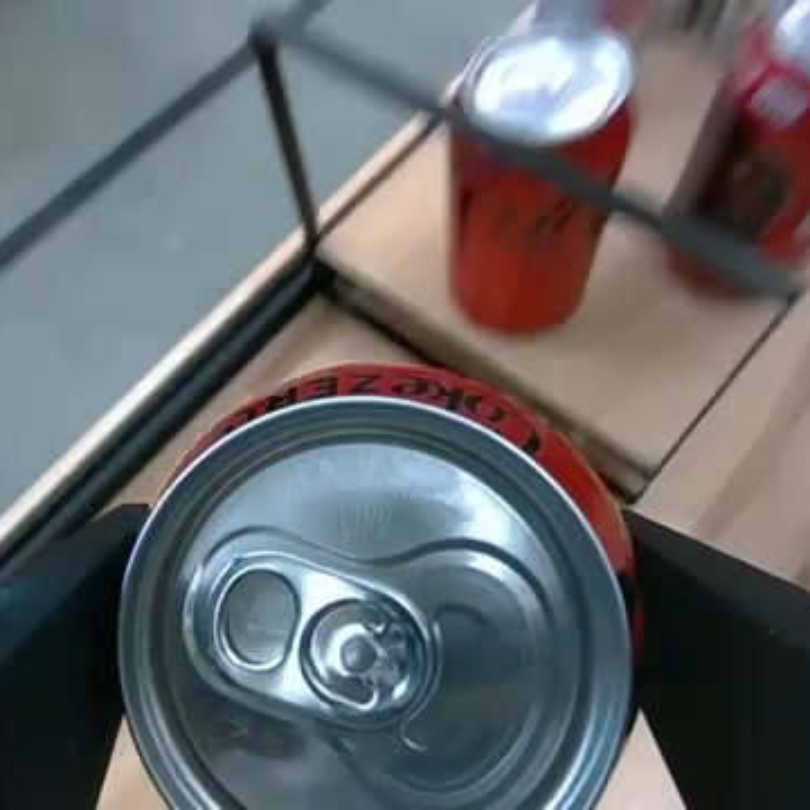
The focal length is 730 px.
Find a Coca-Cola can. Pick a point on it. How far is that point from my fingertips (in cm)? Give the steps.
Where the fingertips would meet: at (375, 539), depth ≈ 11.0 cm
Coca-Cola can: at (379, 642), depth ≈ 7.5 cm
Forward = object depth - fingertip depth = 7.5 - 11.0 = -3.5 cm
Right of the fingertips ≈ -0.3 cm
Down from the fingertips ≈ 0.5 cm
Total distance = √(forward² + right² + down²) = √((-3.5)² + (-0.3)² + 0.5²) = 3.5 cm
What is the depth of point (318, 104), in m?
1.68
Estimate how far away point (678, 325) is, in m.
0.33
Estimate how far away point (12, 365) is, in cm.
149.4
